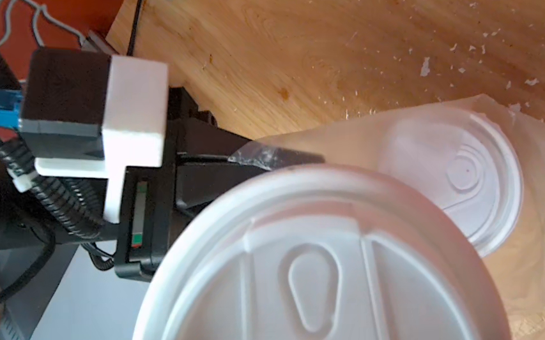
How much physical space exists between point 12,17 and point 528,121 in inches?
27.68

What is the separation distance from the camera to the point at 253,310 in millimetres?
92

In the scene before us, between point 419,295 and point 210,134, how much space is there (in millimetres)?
172

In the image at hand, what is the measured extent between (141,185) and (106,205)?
0.019m

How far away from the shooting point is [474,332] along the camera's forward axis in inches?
3.40

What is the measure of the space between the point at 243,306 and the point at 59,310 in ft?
2.485

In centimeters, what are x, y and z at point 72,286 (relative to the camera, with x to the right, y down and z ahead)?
(-30.6, 16.6, 73.7)

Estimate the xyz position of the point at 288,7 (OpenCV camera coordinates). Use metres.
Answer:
(0.022, -0.192, 0.527)

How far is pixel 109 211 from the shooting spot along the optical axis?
0.220 metres

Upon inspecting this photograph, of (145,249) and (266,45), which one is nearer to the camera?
(145,249)

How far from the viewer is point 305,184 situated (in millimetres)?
98

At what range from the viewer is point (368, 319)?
0.291 feet

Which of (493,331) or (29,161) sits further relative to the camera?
(29,161)

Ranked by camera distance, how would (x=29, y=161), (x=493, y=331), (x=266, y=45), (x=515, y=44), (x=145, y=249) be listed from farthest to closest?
(x=266, y=45), (x=515, y=44), (x=145, y=249), (x=29, y=161), (x=493, y=331)

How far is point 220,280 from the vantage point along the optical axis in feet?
0.310

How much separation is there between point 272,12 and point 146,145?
0.417 m

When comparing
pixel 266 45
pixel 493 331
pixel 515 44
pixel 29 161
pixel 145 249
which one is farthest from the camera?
pixel 266 45

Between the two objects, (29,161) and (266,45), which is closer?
(29,161)

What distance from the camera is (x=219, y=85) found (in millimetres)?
587

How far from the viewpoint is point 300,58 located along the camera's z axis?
20.26 inches

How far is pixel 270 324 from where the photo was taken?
9.1 centimetres

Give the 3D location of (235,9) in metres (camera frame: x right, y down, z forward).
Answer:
(-0.047, -0.205, 0.576)

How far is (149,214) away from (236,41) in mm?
393
